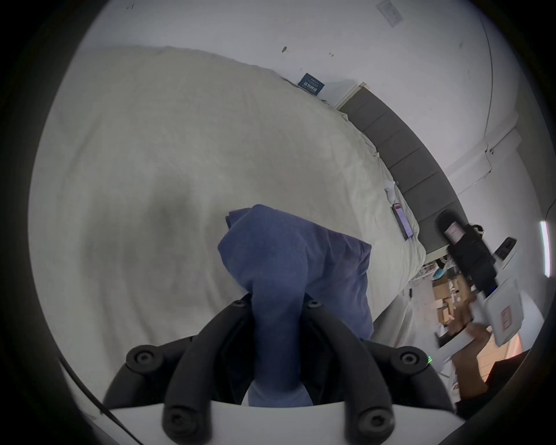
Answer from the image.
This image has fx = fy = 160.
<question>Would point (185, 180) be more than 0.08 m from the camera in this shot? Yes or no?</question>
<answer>Yes</answer>
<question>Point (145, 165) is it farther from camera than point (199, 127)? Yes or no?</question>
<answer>No</answer>
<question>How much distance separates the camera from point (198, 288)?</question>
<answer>In camera coordinates, point (198, 288) has a depth of 0.134 m.</answer>
